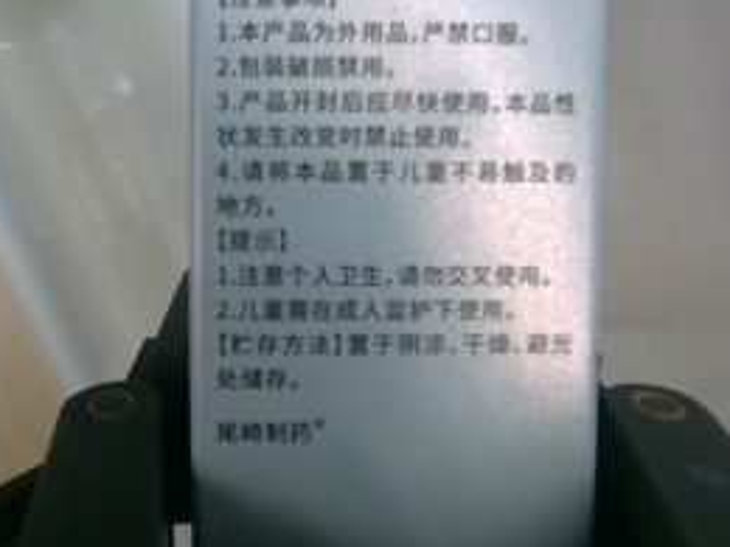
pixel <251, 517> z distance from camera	6.5 centimetres
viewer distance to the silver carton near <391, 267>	6.5 centimetres
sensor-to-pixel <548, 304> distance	6.8 centimetres
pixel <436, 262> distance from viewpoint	6.5 centimetres
